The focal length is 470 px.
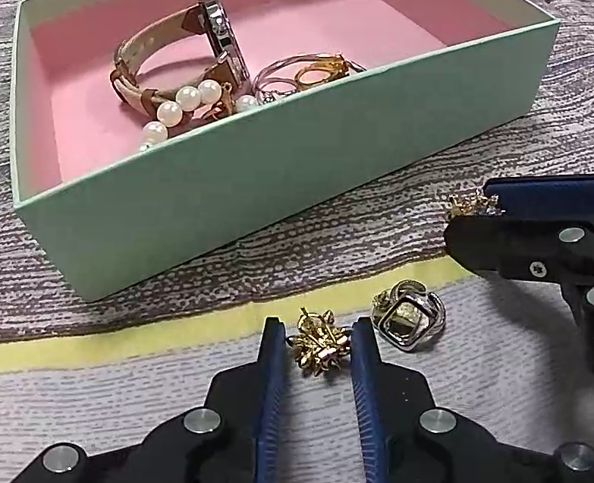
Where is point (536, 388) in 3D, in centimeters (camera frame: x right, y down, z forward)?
(6.8, 4.3, 11.6)

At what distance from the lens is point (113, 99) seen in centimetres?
19.9

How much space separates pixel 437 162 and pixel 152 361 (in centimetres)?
12.2

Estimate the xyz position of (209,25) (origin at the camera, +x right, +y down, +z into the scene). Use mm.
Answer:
(-36, -87, 173)

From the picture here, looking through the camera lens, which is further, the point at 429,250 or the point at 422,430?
the point at 429,250

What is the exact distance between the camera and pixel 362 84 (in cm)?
12.5

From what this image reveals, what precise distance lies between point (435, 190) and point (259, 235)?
0.07 metres

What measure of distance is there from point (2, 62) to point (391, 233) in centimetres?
24.1

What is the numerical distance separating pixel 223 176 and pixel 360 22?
0.507 feet

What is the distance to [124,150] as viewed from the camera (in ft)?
0.59

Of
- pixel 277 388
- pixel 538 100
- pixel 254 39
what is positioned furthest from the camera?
pixel 254 39

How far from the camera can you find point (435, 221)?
0.15 m

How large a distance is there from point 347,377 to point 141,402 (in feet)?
0.19

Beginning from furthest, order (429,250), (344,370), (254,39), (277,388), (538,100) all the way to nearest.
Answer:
(254,39) > (538,100) > (429,250) > (344,370) > (277,388)

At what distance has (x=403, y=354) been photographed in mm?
127

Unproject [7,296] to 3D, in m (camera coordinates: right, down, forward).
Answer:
(-0.098, 0.020, 0.136)

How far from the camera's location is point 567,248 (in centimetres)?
9.4

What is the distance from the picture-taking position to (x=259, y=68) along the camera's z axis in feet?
0.69

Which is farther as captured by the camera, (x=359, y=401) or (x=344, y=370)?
(x=344, y=370)

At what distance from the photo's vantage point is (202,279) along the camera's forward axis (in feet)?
0.47

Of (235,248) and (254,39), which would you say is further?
(254,39)

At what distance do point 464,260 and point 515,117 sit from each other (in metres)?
0.08

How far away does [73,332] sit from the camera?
0.13 meters
